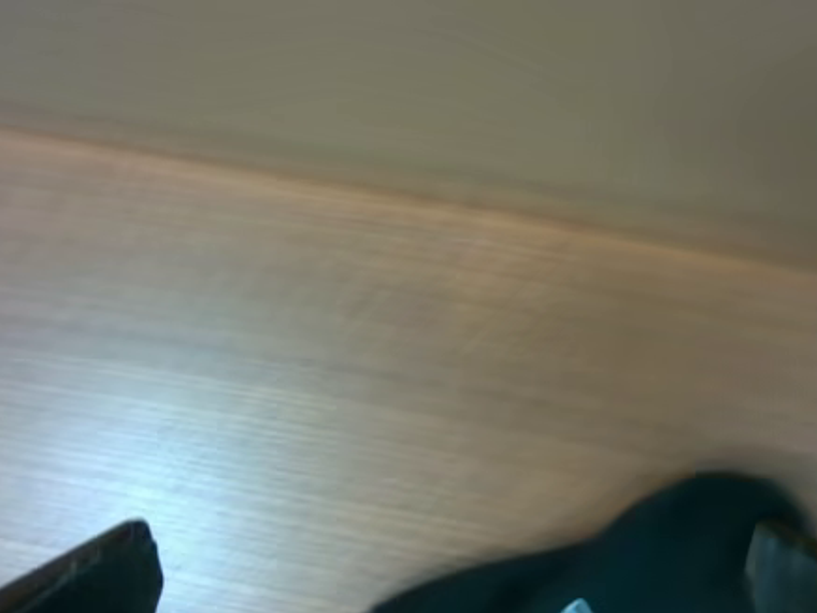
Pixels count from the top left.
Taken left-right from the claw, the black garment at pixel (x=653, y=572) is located 0.068 meters right.
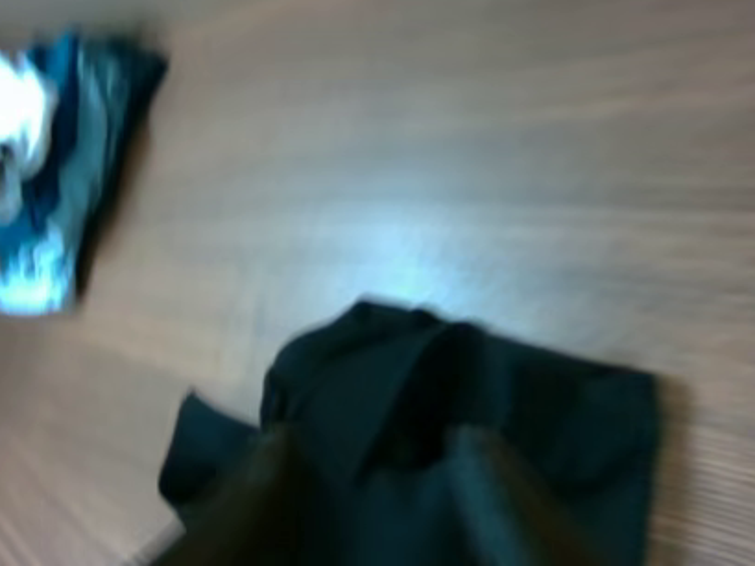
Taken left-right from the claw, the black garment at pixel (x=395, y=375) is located 0.003 meters right.
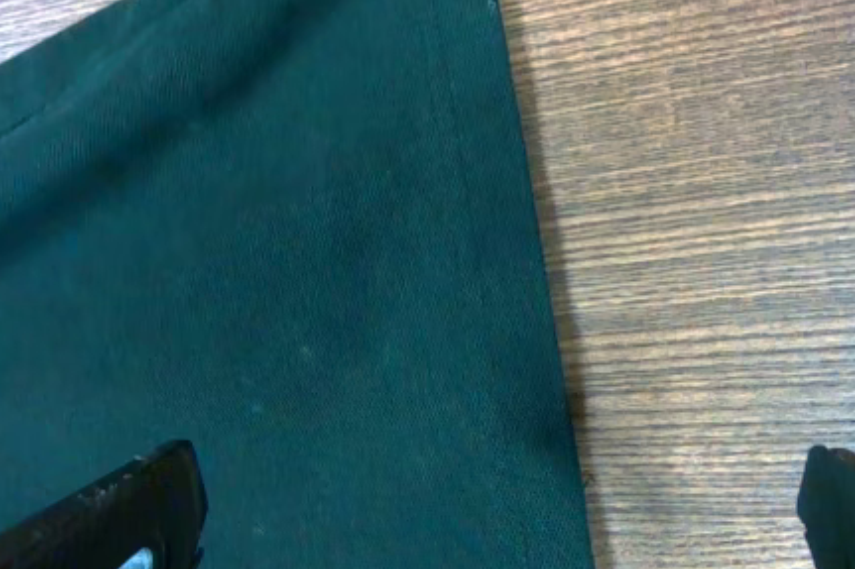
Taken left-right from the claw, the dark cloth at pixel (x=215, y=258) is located 0.077 meters left.
